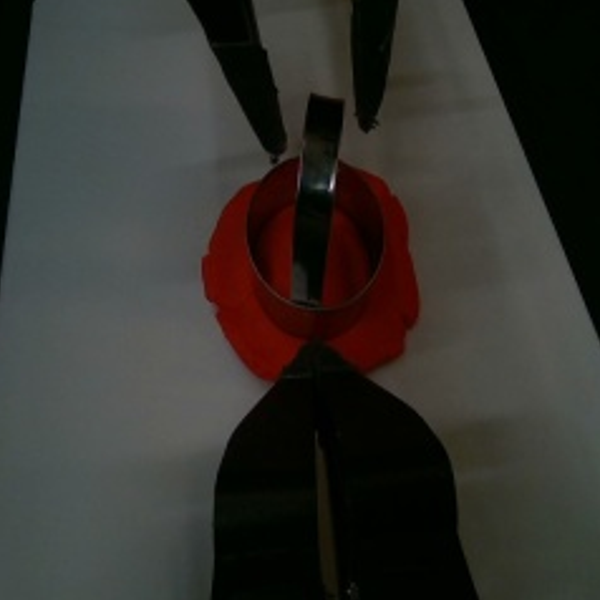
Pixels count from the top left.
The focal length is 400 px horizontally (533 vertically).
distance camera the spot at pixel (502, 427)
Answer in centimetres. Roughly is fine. 17
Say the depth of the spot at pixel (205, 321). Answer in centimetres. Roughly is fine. 18
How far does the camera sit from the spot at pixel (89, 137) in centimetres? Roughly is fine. 21
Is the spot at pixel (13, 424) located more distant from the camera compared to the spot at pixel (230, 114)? no
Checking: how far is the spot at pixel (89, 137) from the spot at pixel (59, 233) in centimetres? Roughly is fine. 4
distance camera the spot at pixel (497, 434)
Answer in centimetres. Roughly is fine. 17
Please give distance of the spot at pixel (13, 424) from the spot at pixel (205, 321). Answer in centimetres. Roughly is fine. 8
